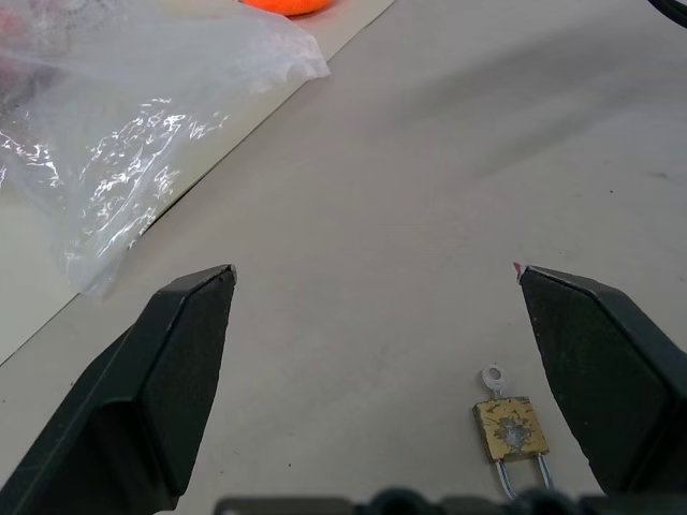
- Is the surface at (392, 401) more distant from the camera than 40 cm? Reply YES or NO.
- NO
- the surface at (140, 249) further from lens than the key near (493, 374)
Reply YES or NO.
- YES
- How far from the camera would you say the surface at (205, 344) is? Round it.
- 8 cm
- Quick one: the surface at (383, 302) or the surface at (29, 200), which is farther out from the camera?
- The surface at (29, 200)
